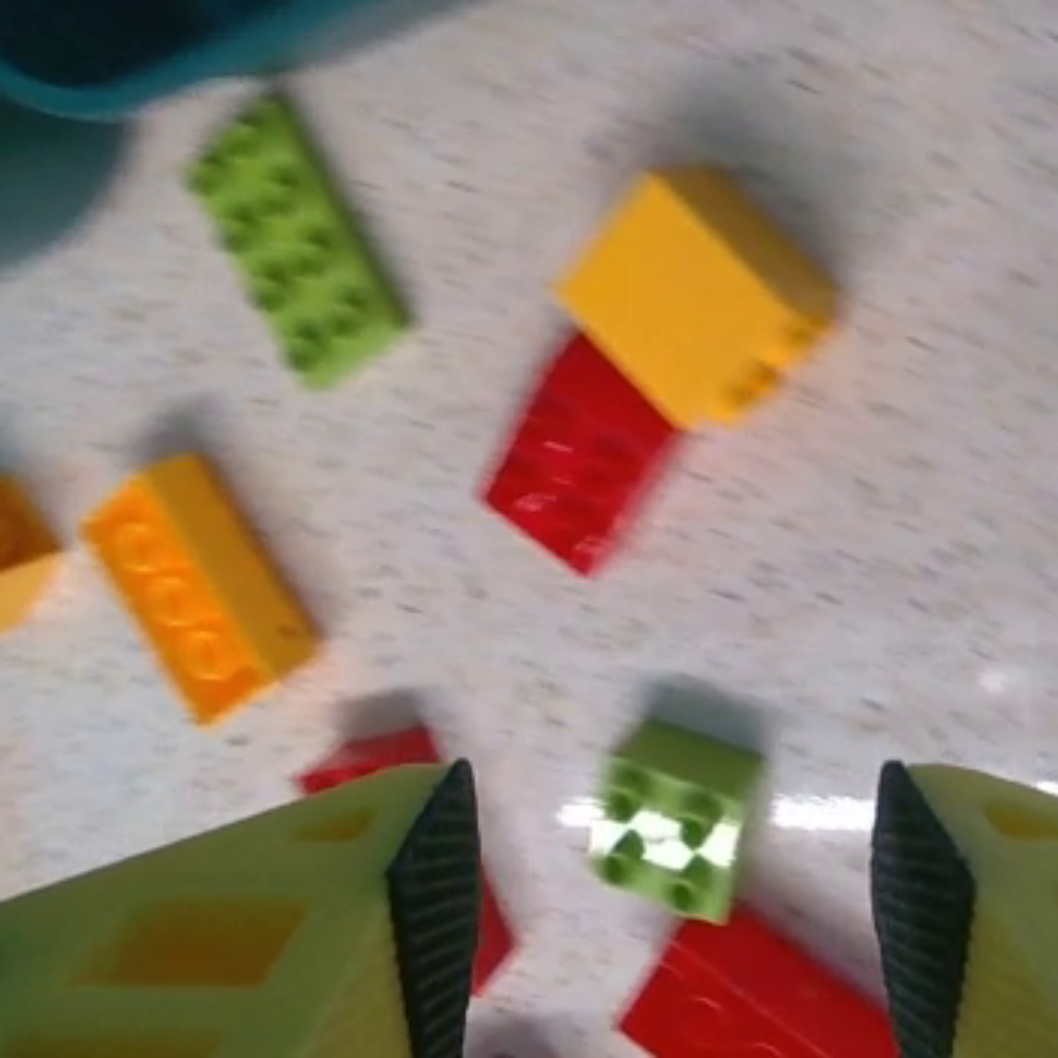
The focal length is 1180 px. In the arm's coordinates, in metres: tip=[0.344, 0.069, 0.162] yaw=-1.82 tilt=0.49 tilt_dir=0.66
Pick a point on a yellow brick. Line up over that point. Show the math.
Yellow brick: at (689, 290)
Where the gripper would land: (973, 440)
Error right in the picture ≈ -0.046 m
Error up in the picture ≈ 0.032 m
Picture right, in the arm's axes = (cos(yaw), sin(yaw)) = (cos(-1.82), sin(-1.82)) = (-0.247, -0.969)
Picture up, in the arm's axes = (-sin(yaw), cos(yaw)) = (0.969, -0.247)
Move = error right · picture right + error up · picture up = -0.046 · (-0.247, -0.969) + 0.032 · (0.969, -0.247) = (0.042, 0.037) m
New position = tip + move = (0.344, 0.069) + (0.042, 0.037) = (0.386, 0.106) m
Length of the move = √(0.042² + 0.037²) = 0.056 m
Lined up before the move (within 0.02 m)? 0.056 ≥ 0.02, so no
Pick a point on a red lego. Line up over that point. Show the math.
Red lego: at (734, 1011)
Where the gripper would land: (973, 440)
Error right in the picture ≈ -0.043 m
Error up in the picture ≈ -0.126 m
Picture right, in the arm's axes = (cos(yaw), sin(yaw)) = (cos(-1.82), sin(-1.82)) = (-0.247, -0.969)
Picture up, in the arm's axes = (-sin(yaw), cos(yaw)) = (0.969, -0.247)
Move = error right · picture right + error up · picture up = -0.043 · (-0.247, -0.969) + (-0.126) · (0.969, -0.247) = (-0.111, 0.073) m
New position = tip + move = (0.344, 0.069) + (-0.111, 0.073) = (0.233, 0.142) m
Length of the move = √((-0.111)² + 0.073²) = 0.133 m
Lined up before the move (within 0.02 m)? 0.133 ≥ 0.02, so no
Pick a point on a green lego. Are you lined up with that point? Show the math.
Green lego: at (287, 229)
Where the gripper would land: (973, 440)
Error right in the picture ≈ -0.156 m
Error up in the picture ≈ 0.042 m
Picture right, in the arm's axes = (cos(yaw), sin(yaw)) = (cos(-1.82), sin(-1.82)) = (-0.247, -0.969)
Picture up, in the arm's axes = (-sin(yaw), cos(yaw)) = (0.969, -0.247)
Move = error right · picture right + error up · picture up = -0.156 · (-0.247, -0.969) + 0.042 · (0.969, -0.247) = (0.079, 0.141) m
New position = tip + move = (0.344, 0.069) + (0.079, 0.141) = (0.423, 0.210) m
Length of the move = √(0.079² + 0.141²) = 0.162 m
Lined up (within 0.02 m)? 0.162 ≥ 0.02, so no
